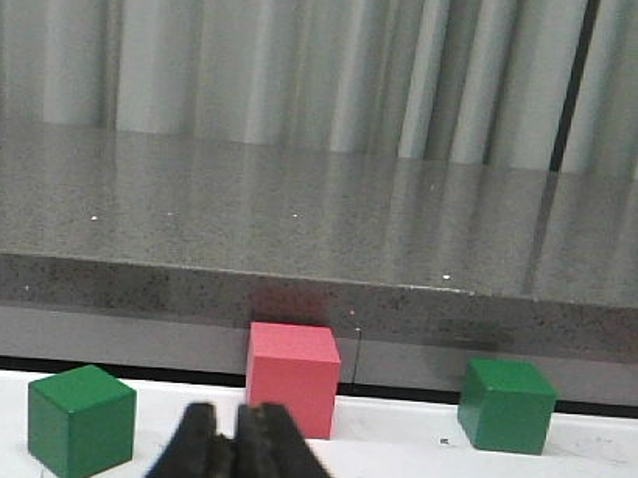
1. Taking the pinkish-red cube located at (291,377) as the reference point, is the green cube located at (508,402) to the right or to the left in the picture?
(1) left
(2) right
2
2. Is the green cube located at (508,402) too wide to fit between gripper fingers that open to 10 centimeters?
(1) Yes
(2) No
2
